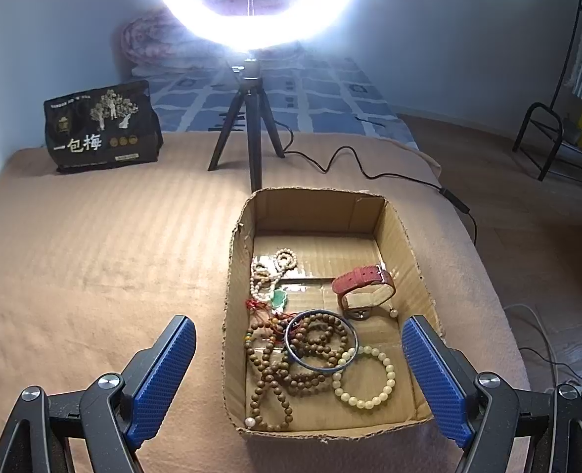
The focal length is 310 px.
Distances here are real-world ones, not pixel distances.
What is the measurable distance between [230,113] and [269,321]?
0.311 meters

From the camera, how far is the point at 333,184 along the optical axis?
0.478 m

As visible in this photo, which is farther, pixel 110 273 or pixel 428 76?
pixel 428 76

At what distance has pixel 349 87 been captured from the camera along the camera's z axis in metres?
0.937

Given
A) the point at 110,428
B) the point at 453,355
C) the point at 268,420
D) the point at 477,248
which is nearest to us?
the point at 110,428

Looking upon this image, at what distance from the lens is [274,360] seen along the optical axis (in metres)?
0.261

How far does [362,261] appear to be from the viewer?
0.353 meters

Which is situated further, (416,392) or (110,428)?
(416,392)

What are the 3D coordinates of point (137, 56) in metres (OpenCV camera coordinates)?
(-0.602, -0.698, 0.921)

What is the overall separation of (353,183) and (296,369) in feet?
1.060

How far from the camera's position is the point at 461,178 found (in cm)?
117.5

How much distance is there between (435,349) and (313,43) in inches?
66.01

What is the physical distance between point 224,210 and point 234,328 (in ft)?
0.710

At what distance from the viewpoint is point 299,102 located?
0.780 meters

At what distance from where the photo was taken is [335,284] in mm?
283

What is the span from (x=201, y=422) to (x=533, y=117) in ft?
7.015

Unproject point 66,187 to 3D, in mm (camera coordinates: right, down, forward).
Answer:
(-420, -90, 449)

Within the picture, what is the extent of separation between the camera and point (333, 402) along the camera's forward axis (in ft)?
0.774

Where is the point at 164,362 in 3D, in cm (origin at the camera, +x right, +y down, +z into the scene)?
(-4.0, 4.0, 8.5)

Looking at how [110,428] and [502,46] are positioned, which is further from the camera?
[502,46]

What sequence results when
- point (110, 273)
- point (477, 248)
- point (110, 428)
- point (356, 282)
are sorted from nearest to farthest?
1. point (110, 428)
2. point (356, 282)
3. point (110, 273)
4. point (477, 248)

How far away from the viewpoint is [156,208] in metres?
0.418

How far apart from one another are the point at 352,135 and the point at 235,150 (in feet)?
0.823
